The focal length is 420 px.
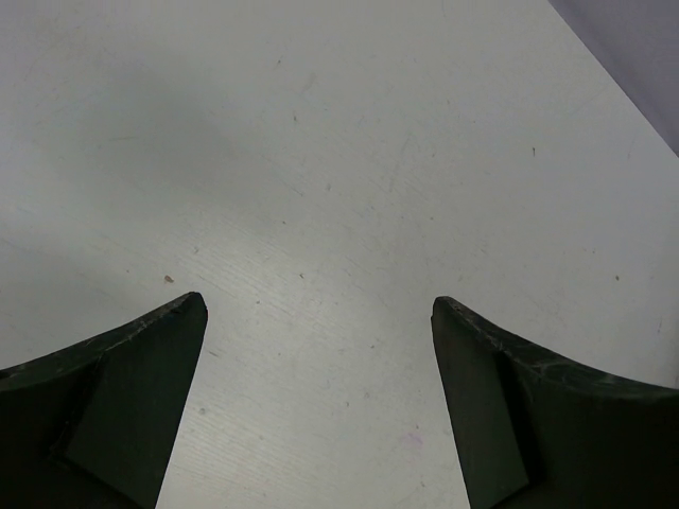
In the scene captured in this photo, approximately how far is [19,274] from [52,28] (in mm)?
172

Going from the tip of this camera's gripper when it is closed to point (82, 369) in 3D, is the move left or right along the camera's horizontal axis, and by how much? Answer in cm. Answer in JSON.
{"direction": "left", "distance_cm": 4.4}

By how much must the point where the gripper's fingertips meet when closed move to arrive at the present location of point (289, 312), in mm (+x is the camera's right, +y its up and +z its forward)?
(-30, -28, 201)

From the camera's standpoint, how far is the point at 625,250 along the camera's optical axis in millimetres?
531

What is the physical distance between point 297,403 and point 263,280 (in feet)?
0.356

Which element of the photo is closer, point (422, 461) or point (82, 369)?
point (82, 369)

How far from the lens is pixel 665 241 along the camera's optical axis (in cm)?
56.6

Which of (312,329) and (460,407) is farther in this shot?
(312,329)

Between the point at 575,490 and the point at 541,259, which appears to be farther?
the point at 541,259

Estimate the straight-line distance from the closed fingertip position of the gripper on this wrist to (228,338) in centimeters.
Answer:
20.2

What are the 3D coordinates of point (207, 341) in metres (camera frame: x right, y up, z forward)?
(-0.097, -0.065, 0.324)

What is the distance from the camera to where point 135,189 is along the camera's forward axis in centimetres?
30.6

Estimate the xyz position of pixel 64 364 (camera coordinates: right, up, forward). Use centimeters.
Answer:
(-5.5, -2.2, 8.4)

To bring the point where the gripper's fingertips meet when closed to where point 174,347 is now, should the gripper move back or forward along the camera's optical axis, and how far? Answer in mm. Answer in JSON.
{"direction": "back", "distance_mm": 25}

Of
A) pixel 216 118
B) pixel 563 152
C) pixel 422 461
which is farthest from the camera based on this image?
pixel 563 152

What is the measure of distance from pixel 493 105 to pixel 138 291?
0.395m

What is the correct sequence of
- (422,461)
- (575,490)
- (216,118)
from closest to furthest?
(575,490), (216,118), (422,461)

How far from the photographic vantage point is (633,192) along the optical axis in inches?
21.25

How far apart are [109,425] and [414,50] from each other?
41.9cm

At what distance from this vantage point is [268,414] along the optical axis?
342 millimetres

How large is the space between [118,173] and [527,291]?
0.418 meters

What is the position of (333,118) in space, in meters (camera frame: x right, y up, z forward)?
(0.002, 0.125, 0.371)

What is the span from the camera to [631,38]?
19.29 inches

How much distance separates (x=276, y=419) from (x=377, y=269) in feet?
0.513

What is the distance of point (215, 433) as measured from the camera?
32.5 cm

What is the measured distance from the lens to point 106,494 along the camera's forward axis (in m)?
0.089

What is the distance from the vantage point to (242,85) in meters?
0.339
